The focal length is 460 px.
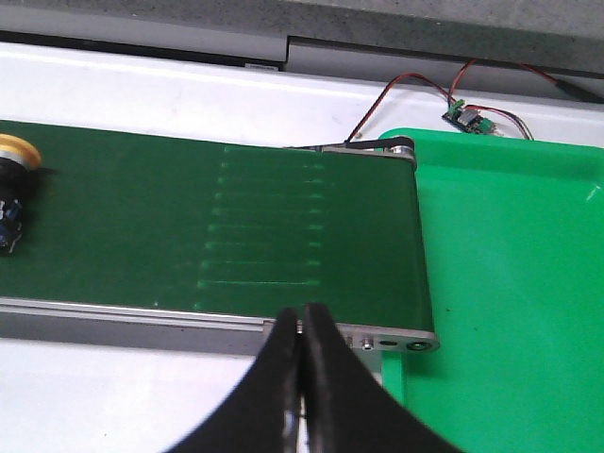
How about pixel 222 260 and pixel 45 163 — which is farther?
pixel 45 163

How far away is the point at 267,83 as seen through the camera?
520 mm

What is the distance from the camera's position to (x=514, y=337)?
0.36 metres

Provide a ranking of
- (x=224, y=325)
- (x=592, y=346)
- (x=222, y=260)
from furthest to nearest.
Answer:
(x=592, y=346) → (x=222, y=260) → (x=224, y=325)

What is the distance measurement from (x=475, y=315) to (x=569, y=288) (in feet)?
0.31

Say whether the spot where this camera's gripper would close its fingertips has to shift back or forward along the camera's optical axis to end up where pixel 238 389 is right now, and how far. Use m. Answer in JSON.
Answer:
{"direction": "back", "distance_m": 0.040}

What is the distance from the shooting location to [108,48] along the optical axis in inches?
20.70

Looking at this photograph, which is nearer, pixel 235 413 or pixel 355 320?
pixel 235 413

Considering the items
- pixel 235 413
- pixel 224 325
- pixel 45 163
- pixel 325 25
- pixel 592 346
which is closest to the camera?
pixel 235 413

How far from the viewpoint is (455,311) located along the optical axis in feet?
1.23

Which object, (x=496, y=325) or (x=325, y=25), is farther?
(x=325, y=25)

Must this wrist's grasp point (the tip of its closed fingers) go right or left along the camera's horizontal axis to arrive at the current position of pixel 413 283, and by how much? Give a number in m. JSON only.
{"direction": "right", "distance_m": 0.074}

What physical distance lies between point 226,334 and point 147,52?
0.37 meters

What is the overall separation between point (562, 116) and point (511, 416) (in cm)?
35.6

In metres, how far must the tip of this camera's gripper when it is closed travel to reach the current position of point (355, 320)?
0.18

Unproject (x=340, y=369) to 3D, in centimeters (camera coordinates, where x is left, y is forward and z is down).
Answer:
(-0.7, 8.2, 2.7)

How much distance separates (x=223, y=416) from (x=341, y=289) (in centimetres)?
24.2

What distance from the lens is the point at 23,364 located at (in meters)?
0.33

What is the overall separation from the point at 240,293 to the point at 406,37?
0.32 meters

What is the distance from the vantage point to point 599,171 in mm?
462

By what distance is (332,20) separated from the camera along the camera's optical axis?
463 millimetres

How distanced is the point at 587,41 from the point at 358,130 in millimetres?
241

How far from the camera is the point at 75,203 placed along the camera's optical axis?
32.6cm

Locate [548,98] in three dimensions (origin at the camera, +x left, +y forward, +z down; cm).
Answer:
(-29.2, 54.9, -13.7)

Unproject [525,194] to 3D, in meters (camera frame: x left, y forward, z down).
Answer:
(-0.220, 0.455, -0.020)

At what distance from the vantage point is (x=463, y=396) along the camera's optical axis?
1.101ft

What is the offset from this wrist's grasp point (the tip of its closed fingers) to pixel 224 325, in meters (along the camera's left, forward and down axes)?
(0.050, 0.174, 0.036)
